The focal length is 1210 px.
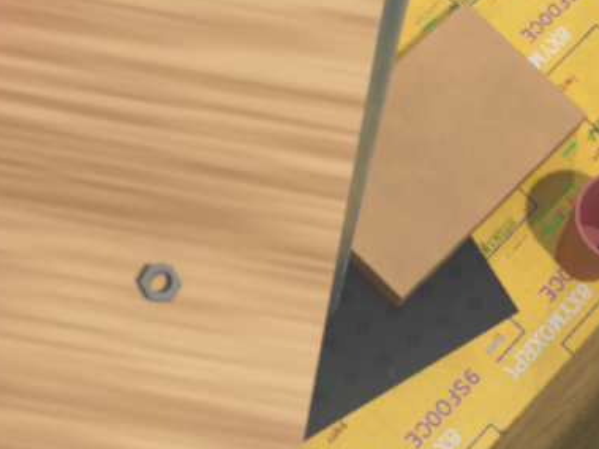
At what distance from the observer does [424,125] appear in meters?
0.996

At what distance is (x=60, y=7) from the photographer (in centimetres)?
37.0

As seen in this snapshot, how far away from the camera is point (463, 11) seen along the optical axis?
3.363 ft

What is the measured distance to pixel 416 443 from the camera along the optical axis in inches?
37.87

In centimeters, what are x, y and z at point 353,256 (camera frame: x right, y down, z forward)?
(4.4, 2.6, 98.2)

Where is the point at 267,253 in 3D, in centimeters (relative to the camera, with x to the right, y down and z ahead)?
(-0.9, 0.8, 35.0)

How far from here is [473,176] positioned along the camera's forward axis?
98.5 cm

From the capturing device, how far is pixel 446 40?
3.338ft

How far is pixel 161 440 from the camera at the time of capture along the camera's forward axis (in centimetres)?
33.5

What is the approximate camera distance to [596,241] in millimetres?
1006

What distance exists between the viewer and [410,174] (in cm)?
98.4
